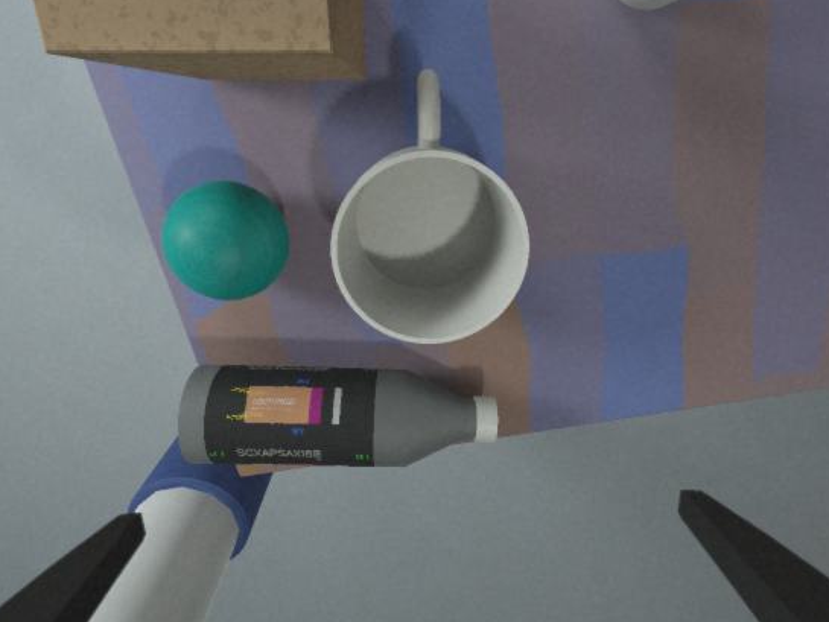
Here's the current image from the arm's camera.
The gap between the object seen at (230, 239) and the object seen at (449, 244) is 3.2 centimeters.
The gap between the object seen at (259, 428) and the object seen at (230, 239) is 5.1 centimeters.
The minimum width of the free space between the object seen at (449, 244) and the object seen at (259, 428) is 4.7 centimeters.
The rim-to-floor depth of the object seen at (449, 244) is 7.1 centimeters.
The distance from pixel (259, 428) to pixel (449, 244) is 15.9 centimeters.
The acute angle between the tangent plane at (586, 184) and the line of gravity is 90°.
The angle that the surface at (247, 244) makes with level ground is 37°.
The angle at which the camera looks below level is 68°.
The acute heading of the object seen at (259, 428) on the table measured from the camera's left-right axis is 2°.
